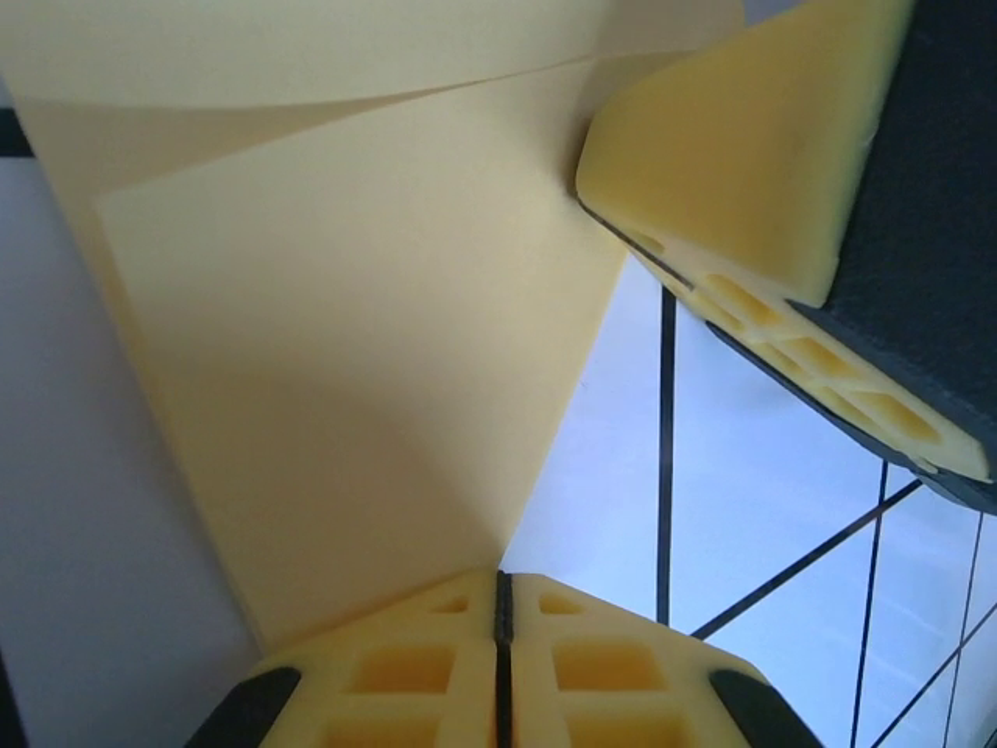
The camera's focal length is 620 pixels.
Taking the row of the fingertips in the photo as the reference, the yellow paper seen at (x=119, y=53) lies above it.
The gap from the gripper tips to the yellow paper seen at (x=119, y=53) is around 82 mm.
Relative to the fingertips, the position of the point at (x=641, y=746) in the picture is lower.
